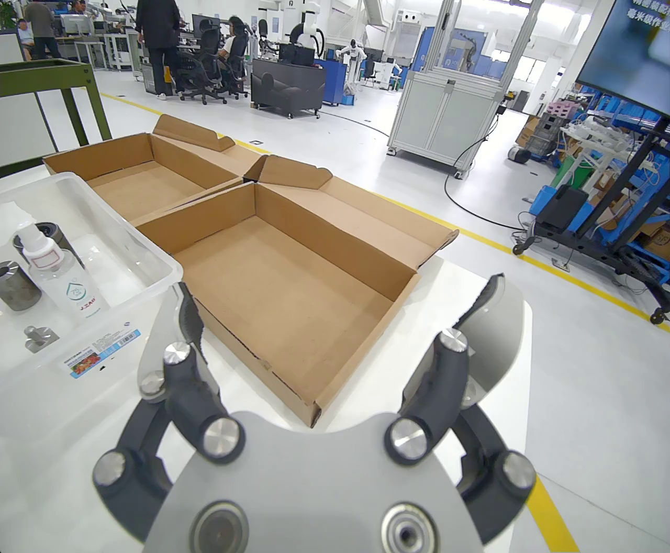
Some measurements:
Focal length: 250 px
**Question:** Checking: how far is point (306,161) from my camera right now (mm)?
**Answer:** Maybe 2394 millimeters.

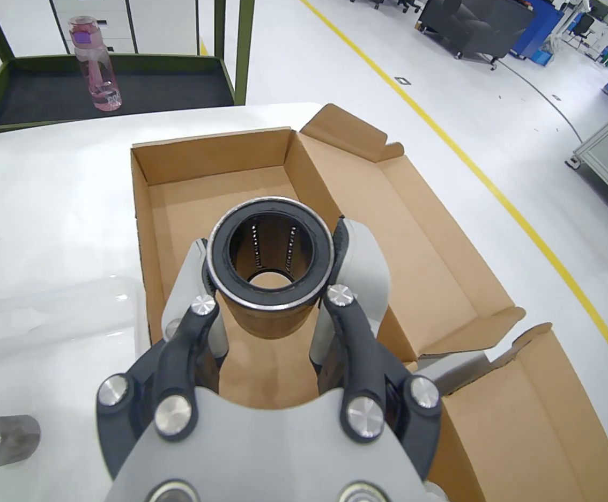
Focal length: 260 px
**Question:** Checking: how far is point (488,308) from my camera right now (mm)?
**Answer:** Maybe 386 millimeters.

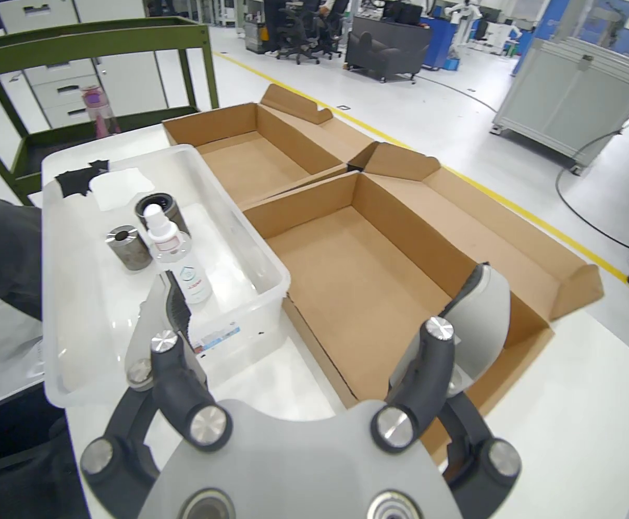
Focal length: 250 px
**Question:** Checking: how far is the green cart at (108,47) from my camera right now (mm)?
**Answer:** Maybe 574 millimeters.

